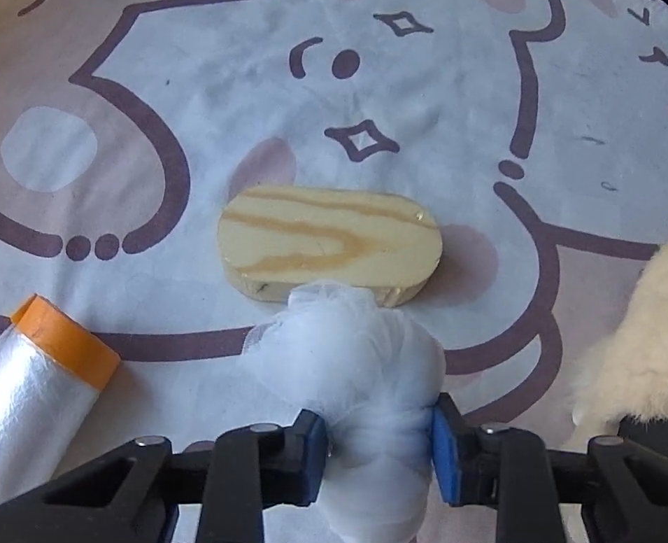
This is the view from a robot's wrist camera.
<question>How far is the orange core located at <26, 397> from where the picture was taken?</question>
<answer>Around 0.163 meters.</answer>
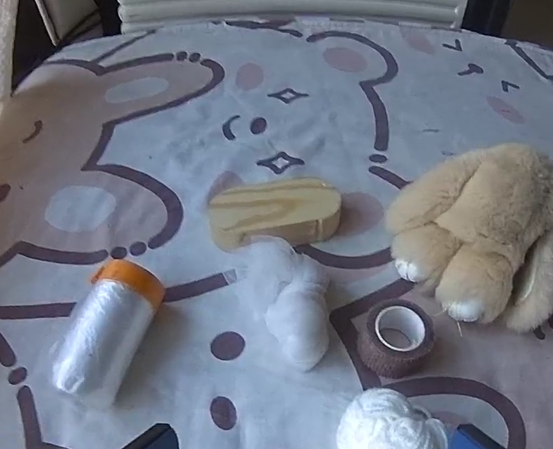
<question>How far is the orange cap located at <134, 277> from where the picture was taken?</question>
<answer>Around 0.306 meters.</answer>
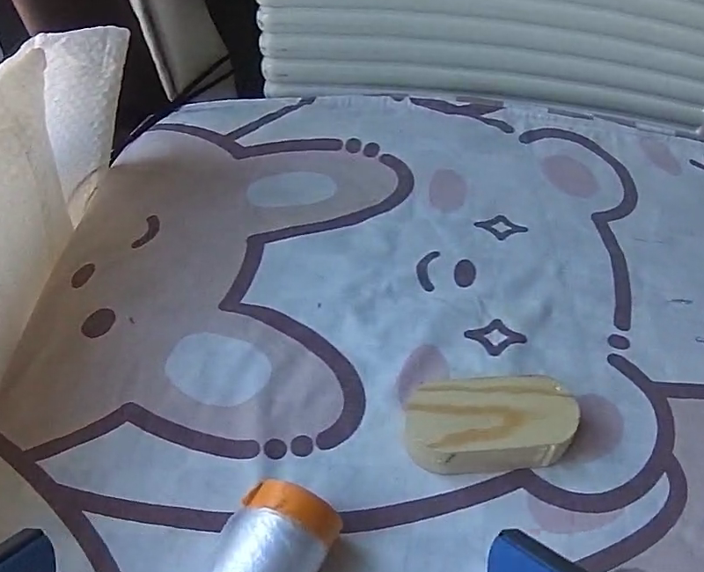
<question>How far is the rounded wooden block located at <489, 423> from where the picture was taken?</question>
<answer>Around 0.327 meters.</answer>
